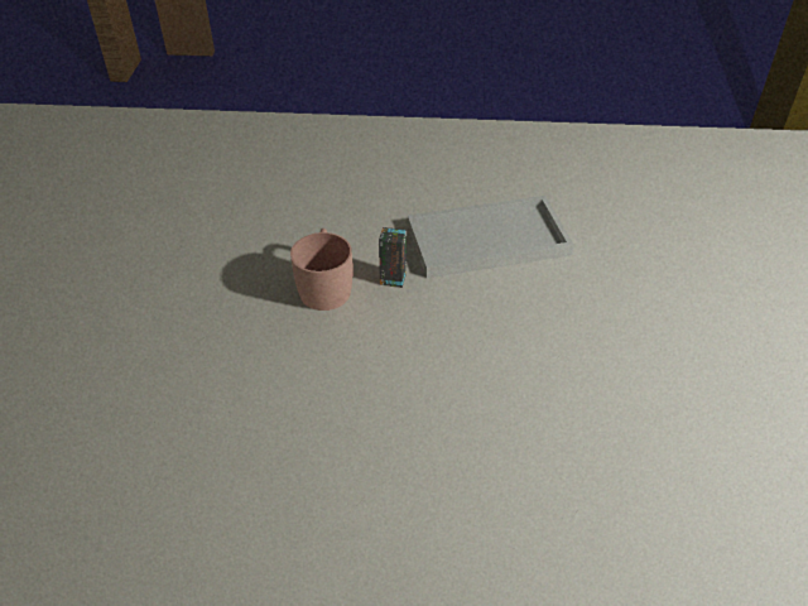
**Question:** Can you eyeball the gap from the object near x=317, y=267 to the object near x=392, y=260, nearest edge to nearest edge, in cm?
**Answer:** 3.9

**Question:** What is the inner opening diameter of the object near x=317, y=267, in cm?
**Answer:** 8.2

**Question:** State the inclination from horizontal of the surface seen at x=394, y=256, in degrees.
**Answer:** 90

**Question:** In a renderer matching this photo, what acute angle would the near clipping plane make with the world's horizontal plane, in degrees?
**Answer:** 45

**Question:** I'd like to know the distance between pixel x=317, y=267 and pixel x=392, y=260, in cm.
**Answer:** 12.0

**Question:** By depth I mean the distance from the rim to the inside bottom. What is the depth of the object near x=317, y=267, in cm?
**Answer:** 7.8

